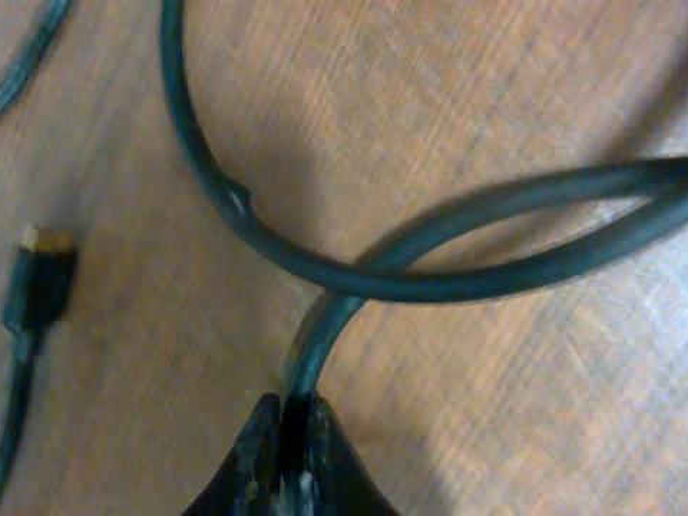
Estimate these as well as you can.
Along its longest axis, how long is the small plug? Roughly is fine.

3 cm

